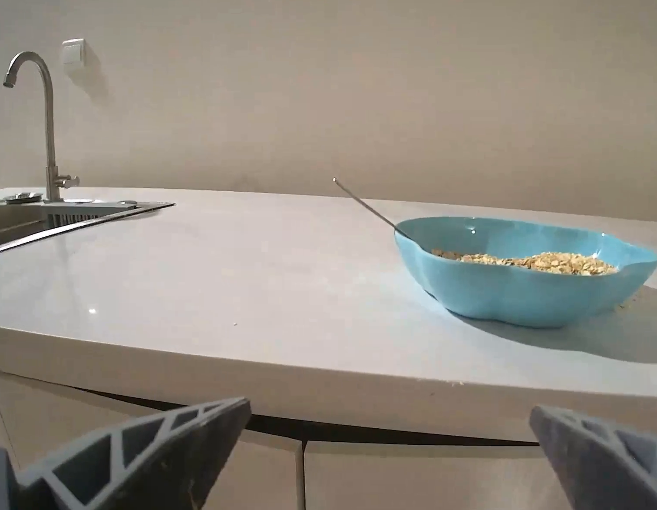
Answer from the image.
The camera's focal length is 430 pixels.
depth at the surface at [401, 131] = 45.8 inches
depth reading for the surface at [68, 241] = 24.0 inches
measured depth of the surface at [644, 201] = 42.2 inches
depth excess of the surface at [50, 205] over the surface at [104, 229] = 7.6 inches
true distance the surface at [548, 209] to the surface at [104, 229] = 42.6 inches
